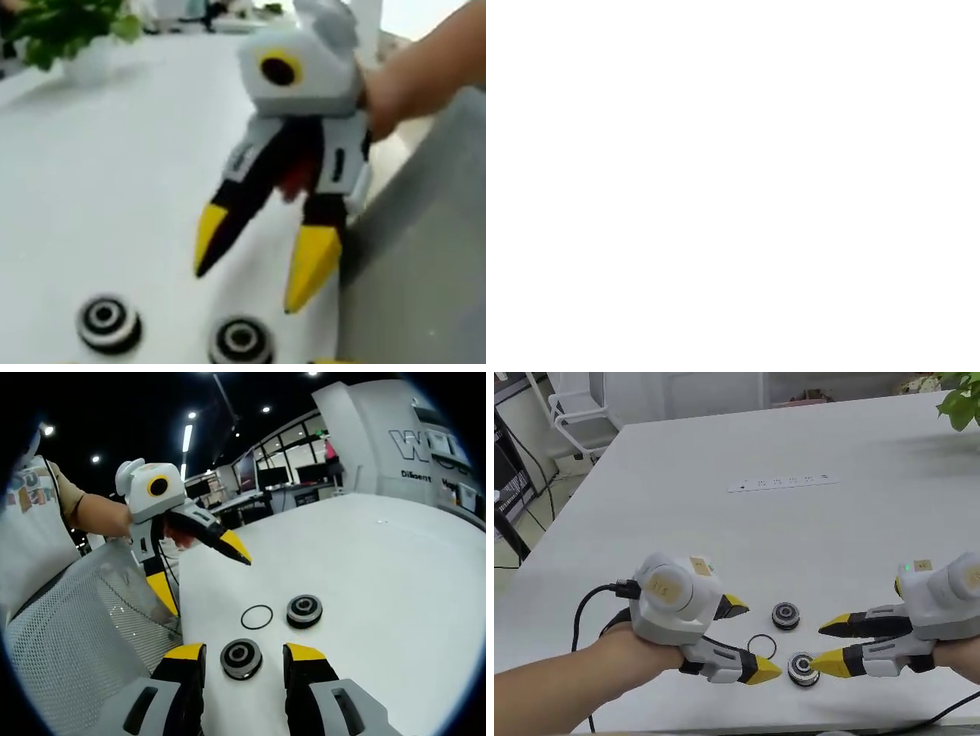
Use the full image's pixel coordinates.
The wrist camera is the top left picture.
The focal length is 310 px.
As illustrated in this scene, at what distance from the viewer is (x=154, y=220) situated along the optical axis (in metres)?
0.293

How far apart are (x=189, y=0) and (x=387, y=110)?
191.2 cm

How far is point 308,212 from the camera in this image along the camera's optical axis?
0.176 metres

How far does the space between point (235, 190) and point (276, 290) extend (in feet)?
0.292

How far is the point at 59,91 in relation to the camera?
0.690 m

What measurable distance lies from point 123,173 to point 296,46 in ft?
0.881

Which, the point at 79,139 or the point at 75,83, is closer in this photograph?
the point at 79,139

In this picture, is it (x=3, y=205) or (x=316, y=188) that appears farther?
(x=3, y=205)

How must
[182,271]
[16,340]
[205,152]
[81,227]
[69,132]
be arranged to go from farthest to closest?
[69,132] → [205,152] → [81,227] → [182,271] → [16,340]

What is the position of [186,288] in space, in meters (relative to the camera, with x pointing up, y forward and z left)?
(-0.082, 0.227, 0.042)

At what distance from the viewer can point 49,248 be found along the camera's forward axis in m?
0.244

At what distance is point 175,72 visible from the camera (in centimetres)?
80.6

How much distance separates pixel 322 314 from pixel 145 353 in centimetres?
13.3

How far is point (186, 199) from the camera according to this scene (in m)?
0.324

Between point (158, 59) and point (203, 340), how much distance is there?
0.992 meters

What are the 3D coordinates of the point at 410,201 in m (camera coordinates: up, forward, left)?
(-0.012, 0.246, -0.148)

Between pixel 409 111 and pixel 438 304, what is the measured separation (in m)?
0.171

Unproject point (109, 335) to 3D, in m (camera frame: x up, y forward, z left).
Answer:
(-0.096, 0.166, 0.082)

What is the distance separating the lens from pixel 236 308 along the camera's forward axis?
216mm

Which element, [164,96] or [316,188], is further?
[164,96]

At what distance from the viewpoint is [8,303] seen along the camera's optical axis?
0.186m

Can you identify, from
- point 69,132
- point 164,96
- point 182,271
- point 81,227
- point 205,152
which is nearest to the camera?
point 182,271

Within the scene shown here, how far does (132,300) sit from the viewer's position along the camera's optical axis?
0.693 ft
